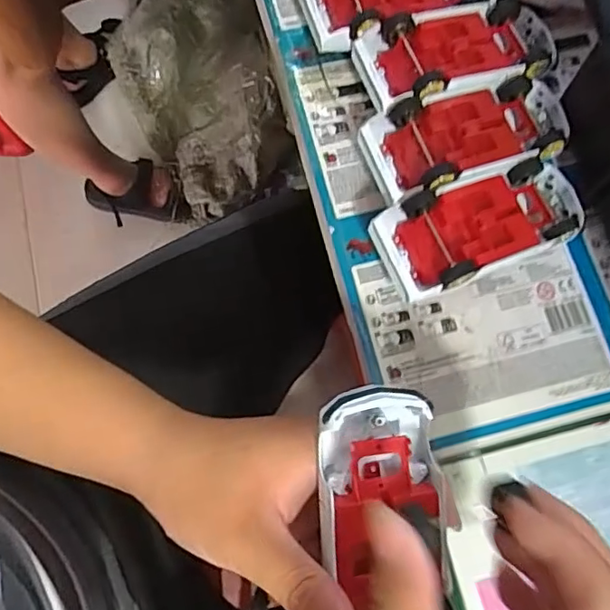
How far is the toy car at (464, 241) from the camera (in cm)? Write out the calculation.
Opposite edges: (382, 264), (571, 183)
Real size ≈ 12.0 cm
Size in pixels = √((571 − 382)² + (264 − 183)²) = 206 px
Focal length ≈ 560 px
Distance from the camera = focal length × real size ÷ size in pixels = 560 × 12.0 ÷ 206 = 32.6 cm
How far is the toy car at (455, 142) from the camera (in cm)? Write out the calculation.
Opposite edges: (364, 162), (561, 104)
Real size ≈ 12.5 cm
Size in pixels = √((561 − 364)² + (162 − 104)²) = 205 px
Distance from the camera = focal length × real size ÷ size in pixels = 560 × 12.5 ÷ 205 = 34.1 cm
